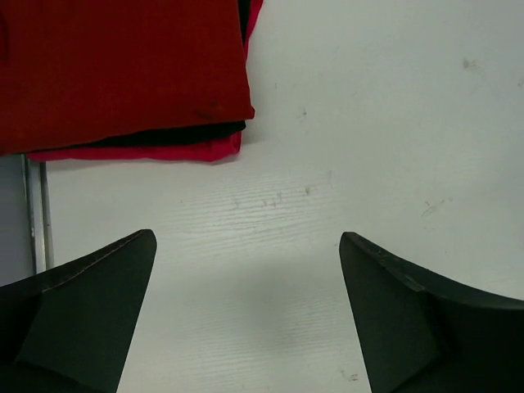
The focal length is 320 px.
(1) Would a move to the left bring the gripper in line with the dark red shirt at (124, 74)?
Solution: Yes
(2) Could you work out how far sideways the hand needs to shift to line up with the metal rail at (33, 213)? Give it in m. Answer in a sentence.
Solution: To line the gripper up with the metal rail at (33, 213), it needs to move 0.245 metres to the left.
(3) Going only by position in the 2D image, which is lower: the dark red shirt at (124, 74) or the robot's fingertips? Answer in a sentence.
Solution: In the 2D image, the robot's fingertips appear lower than the dark red shirt at (124, 74).
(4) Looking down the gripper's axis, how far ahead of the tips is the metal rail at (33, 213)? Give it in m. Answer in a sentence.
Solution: The metal rail at (33, 213) lies ahead of the gripper tips, along the gripper axis, by 0.129 metres.
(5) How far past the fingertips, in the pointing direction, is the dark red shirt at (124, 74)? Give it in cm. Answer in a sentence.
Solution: In the pointing direction, the distance still to close between the jaws and the dark red shirt at (124, 74) is 18.0 centimetres.
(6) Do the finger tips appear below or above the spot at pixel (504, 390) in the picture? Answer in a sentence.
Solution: In the picture, the finger tips are above the spot at pixel (504, 390).
